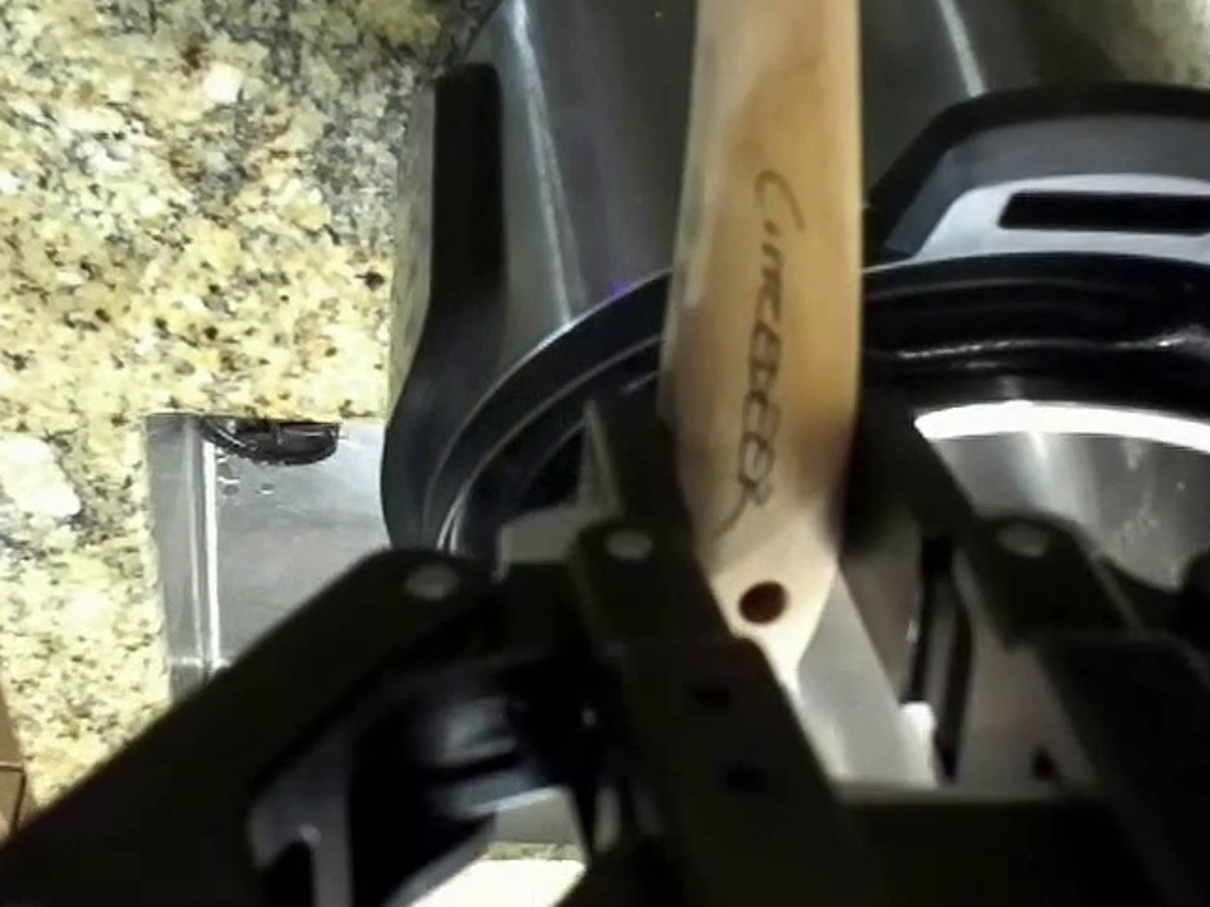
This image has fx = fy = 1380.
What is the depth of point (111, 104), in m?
0.462
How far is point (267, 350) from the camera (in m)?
0.562
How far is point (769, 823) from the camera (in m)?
0.084
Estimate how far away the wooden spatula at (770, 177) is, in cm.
16.5
